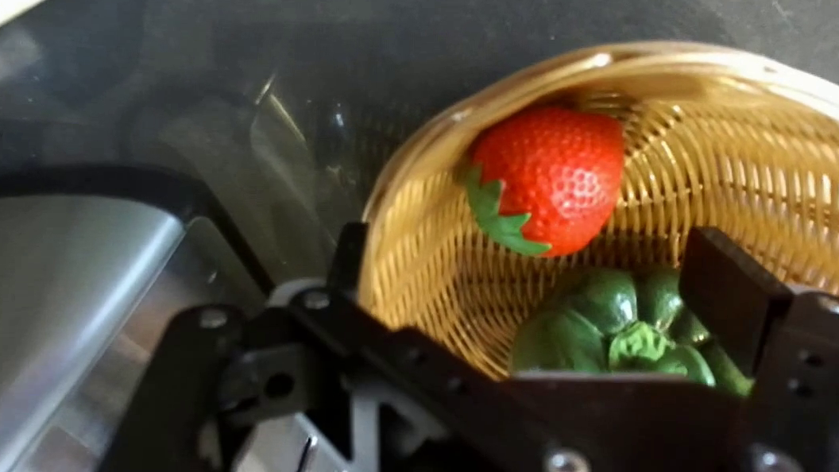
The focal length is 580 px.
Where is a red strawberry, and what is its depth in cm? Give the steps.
Location: (561, 173)
Edge pixels: (524, 254), (555, 105)
Size in pixels = √((555 − 524)² + (254 − 105)²) = 152 px
Physical size ≈ 4.4 cm
Depth = focal length × physical size ÷ size in pixels = 580 × 4.4 ÷ 152 = 16.8 cm
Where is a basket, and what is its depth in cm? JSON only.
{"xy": [755, 139], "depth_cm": 16.6}
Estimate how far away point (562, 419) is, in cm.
8.5
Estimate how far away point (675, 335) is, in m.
0.18
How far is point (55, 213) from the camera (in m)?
0.19
